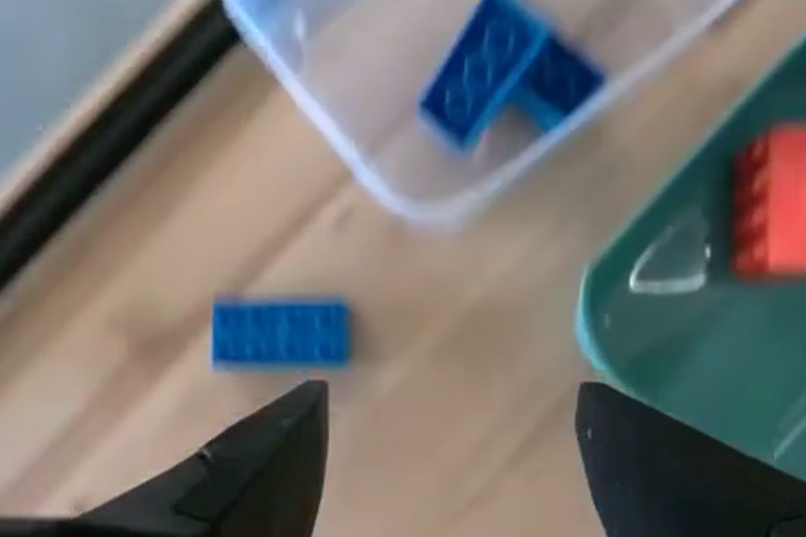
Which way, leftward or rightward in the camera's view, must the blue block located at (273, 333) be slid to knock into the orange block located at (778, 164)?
Rightward.

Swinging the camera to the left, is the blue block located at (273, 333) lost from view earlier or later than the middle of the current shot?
Later.

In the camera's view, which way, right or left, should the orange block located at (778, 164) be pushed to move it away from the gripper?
Right.

